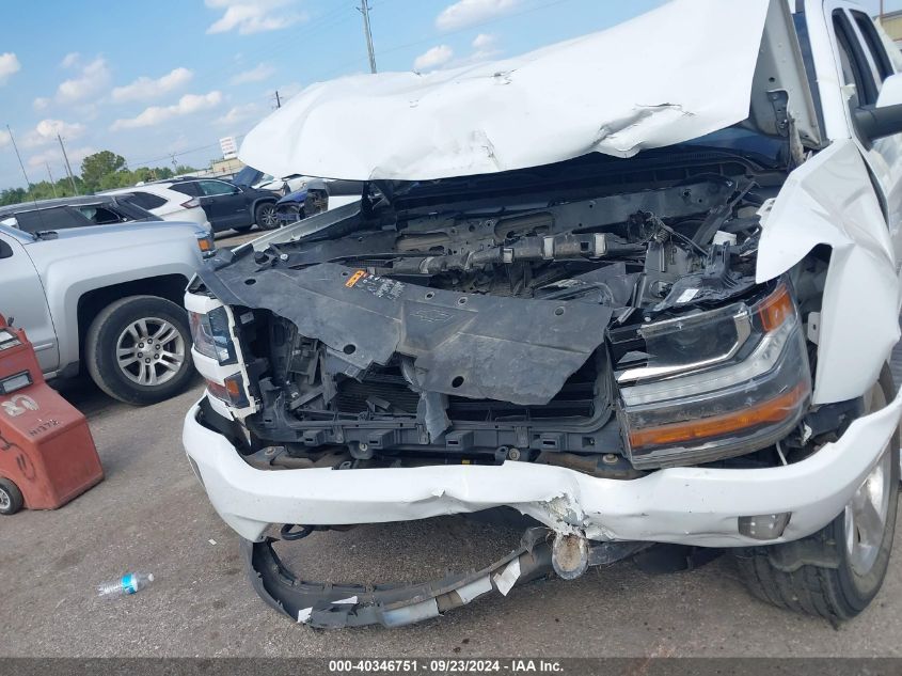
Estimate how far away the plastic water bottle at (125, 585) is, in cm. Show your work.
Endpoints: (99, 596), (153, 574)
True size ≈ 25.4 cm
Size in the image = sqrt((153 - 99)^2 + (596 - 574)^2) = 58 px
Focal length ≈ 700 px
Depth = focal length * true size / size in the image = 700 * 25.4 / 58 = 306.6 cm
